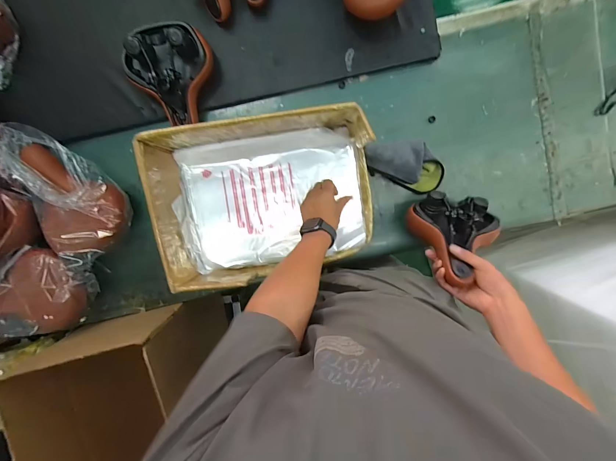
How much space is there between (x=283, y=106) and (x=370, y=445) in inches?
27.70

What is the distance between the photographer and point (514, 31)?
0.698m

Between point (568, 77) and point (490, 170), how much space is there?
28.7 cm

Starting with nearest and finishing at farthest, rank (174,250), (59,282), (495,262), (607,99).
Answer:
(174,250), (59,282), (607,99), (495,262)

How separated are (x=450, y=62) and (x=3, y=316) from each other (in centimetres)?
117.1

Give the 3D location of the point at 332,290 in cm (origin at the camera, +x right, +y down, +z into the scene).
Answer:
(4.8, 11.7, 56.6)

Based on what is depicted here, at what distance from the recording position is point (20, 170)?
61.3 centimetres

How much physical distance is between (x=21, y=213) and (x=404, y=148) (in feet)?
2.929

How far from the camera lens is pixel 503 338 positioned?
1.579 ft

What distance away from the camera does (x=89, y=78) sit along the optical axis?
719 millimetres

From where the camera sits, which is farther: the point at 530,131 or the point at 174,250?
the point at 530,131

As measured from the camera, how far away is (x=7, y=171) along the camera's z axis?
0.645 m

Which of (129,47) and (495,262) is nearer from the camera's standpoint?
(129,47)

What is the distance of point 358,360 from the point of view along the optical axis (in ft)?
0.857

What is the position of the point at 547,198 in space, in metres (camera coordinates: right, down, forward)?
(0.602, -0.080, 0.735)

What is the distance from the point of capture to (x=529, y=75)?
71.4 cm

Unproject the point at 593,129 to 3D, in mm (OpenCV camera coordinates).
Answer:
(707, -252, 725)

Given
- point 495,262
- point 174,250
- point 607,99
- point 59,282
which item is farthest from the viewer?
point 495,262

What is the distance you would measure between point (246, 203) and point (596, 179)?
87.1 centimetres

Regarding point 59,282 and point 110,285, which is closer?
point 59,282

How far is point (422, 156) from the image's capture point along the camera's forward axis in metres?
0.684

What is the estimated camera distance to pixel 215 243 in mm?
695

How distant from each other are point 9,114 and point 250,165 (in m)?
0.550
